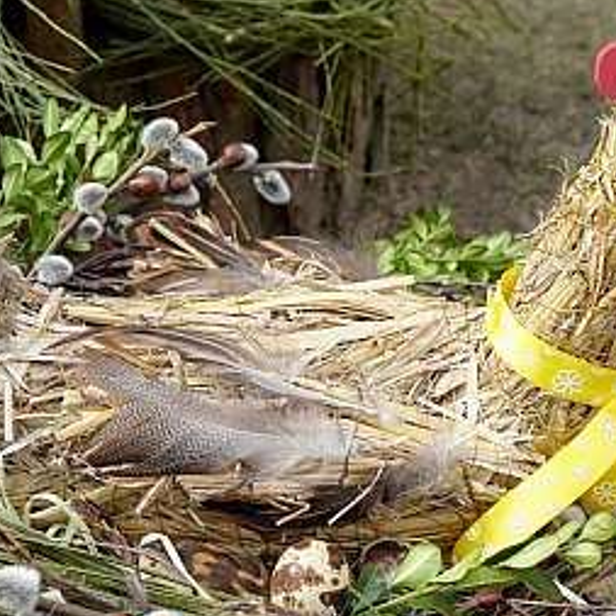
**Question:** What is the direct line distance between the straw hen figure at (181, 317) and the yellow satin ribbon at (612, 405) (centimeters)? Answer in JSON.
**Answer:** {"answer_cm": 17.7}

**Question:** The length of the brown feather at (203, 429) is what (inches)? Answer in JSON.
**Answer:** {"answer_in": 3.6}

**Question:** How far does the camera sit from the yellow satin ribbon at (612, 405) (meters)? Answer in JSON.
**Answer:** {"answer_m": 0.906}

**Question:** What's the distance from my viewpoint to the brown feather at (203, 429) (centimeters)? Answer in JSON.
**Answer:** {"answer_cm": 88.7}

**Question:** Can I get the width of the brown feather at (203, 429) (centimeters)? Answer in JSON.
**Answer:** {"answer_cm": 2.8}

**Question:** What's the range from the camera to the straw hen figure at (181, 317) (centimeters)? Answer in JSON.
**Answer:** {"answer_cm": 95.7}

